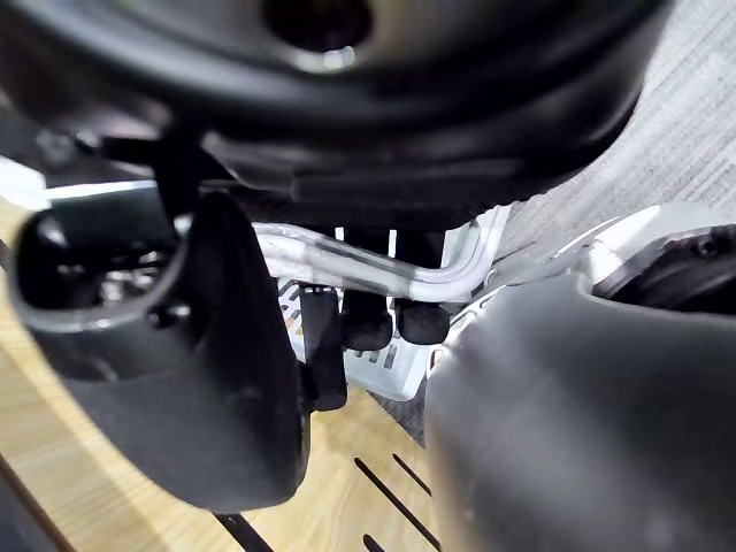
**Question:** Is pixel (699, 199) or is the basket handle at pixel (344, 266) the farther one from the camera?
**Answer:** Pixel (699, 199).

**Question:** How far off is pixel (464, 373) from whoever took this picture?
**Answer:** 0.147 m.

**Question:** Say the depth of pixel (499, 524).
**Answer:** 0.093 m.

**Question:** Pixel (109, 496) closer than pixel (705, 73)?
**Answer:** Yes.

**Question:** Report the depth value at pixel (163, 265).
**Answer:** 0.051 m.

